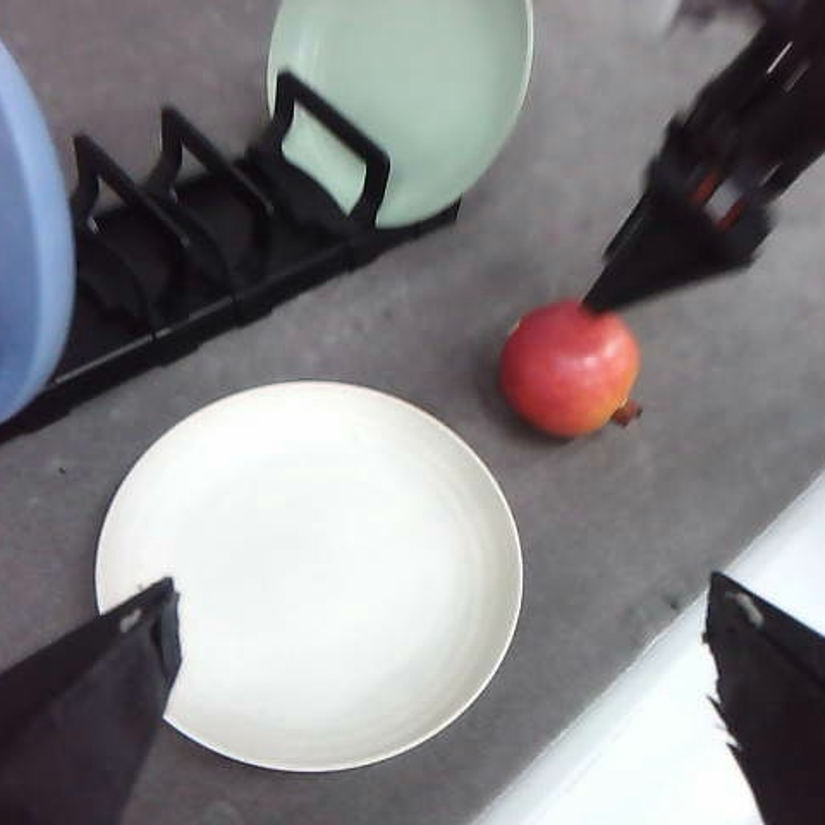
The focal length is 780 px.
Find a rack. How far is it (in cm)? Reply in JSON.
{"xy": [195, 256], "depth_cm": 42.4}
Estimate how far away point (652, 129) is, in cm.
71.6
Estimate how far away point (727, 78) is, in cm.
36.4
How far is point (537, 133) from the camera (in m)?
0.676
